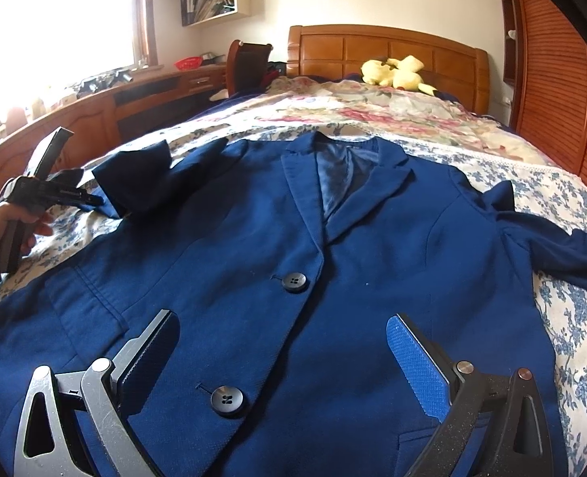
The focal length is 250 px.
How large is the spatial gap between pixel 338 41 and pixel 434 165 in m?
1.56

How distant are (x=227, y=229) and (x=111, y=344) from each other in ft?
0.50

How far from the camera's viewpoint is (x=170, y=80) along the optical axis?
44.95 inches

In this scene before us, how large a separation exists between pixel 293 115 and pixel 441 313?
0.76 metres

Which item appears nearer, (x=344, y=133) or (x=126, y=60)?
(x=344, y=133)

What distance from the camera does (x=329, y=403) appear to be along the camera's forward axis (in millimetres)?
111

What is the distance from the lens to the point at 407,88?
3.808 ft

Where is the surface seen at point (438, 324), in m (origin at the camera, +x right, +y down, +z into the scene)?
(0.102, 0.060, 0.146)

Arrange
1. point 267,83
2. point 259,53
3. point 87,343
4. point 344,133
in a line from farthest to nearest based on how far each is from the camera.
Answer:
point 267,83 → point 259,53 → point 344,133 → point 87,343

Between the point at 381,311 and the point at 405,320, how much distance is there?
0.07 m

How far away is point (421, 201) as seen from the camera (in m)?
0.28

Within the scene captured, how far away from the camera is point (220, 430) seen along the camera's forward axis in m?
0.09

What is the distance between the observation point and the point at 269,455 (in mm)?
86

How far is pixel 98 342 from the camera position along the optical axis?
0.410 feet

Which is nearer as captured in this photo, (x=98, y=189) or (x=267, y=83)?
(x=98, y=189)

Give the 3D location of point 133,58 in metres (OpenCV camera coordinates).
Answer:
(-1.162, -1.341, 1.190)

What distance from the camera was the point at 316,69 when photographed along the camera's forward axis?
145.3 cm

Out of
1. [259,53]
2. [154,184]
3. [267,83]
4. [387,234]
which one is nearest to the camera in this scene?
[387,234]

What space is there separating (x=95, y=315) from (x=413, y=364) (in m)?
0.21

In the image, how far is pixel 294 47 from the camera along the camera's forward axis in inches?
56.22

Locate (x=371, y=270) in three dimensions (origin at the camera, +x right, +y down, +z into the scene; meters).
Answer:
(0.065, 0.026, 0.198)

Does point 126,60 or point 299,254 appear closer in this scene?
point 299,254

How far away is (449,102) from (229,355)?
5.122 feet
